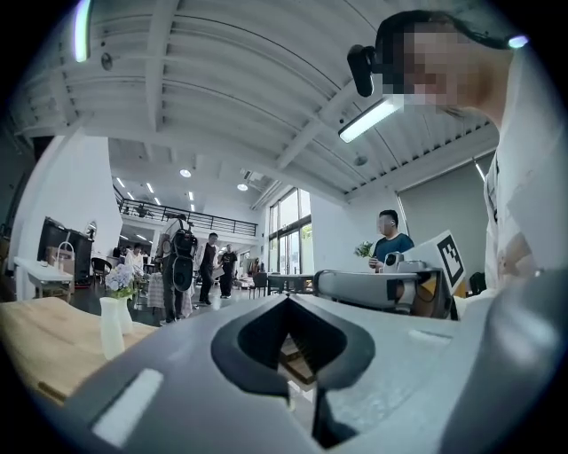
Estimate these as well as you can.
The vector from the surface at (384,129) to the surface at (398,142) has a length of 40 cm.
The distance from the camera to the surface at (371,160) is 195 cm.
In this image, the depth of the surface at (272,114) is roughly 135 cm.
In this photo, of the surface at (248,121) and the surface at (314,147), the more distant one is the surface at (314,147).
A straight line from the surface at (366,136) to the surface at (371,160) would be 56 cm long.
